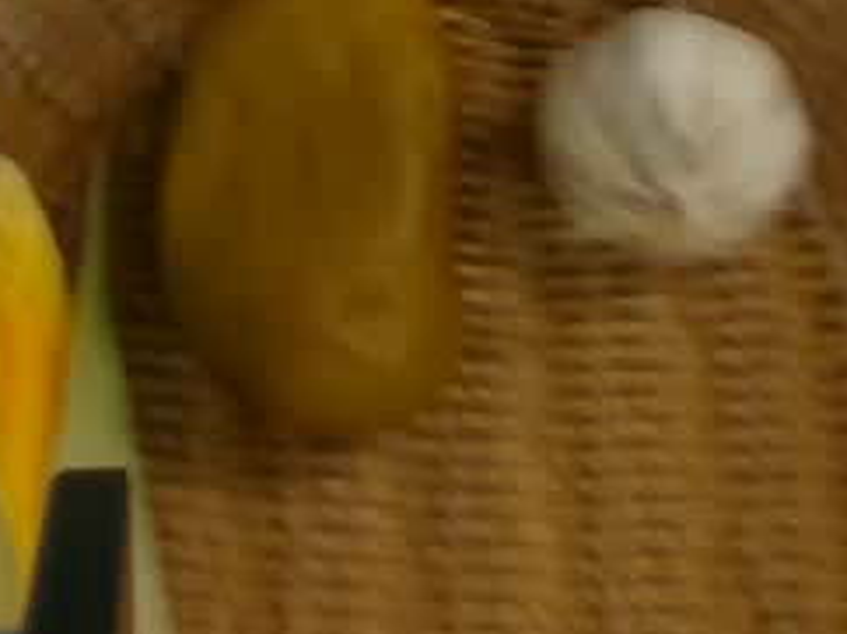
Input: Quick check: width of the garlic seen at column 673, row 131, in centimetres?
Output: 4.7 cm
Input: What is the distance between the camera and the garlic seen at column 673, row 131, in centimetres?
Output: 37.7 cm
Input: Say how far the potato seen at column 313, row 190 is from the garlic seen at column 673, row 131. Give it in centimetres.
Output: 6.5 cm
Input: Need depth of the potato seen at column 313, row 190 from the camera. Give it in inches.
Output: 14.6 in
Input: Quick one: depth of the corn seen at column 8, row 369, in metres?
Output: 0.375 m
